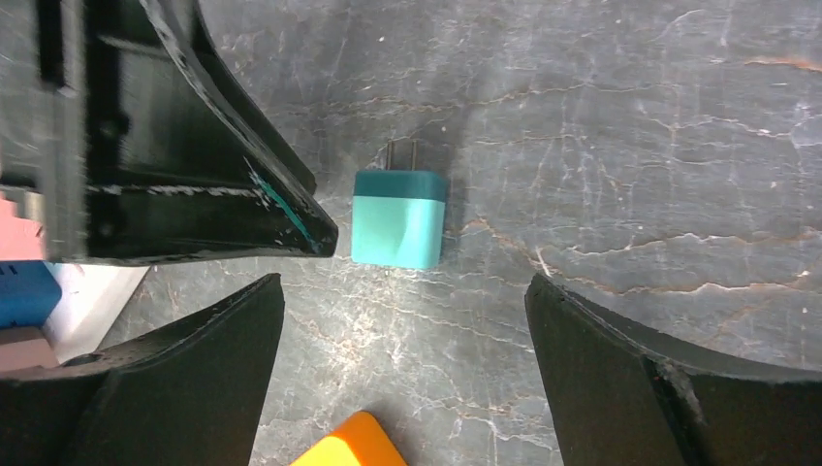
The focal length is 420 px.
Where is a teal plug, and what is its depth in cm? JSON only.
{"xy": [397, 217], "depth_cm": 19.1}
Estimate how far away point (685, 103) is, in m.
0.180
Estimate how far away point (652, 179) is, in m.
0.183
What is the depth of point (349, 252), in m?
0.230
